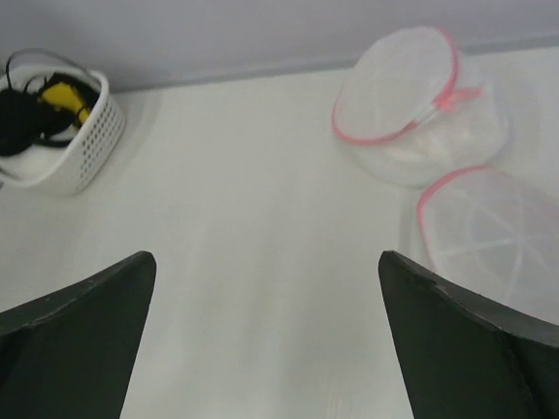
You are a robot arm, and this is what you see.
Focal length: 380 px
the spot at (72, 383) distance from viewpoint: 8.7 cm
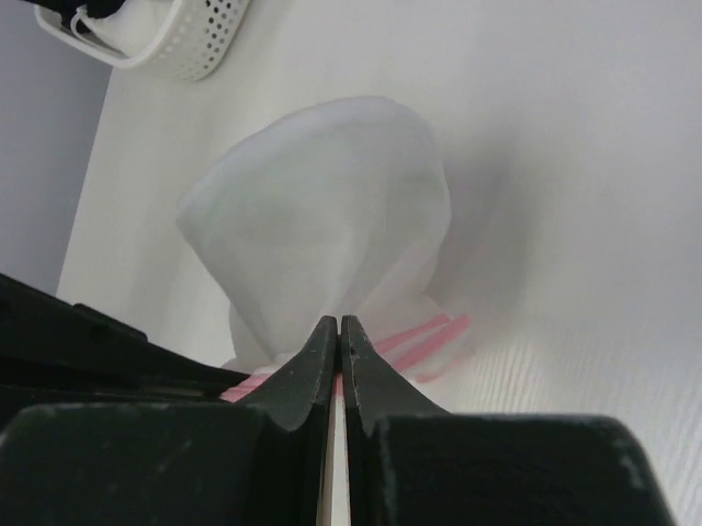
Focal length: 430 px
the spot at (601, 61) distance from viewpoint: 28.0 cm
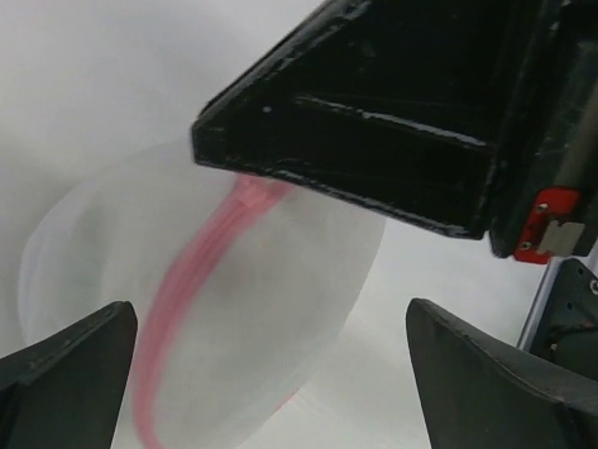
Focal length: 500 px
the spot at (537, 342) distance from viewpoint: 42.4 cm
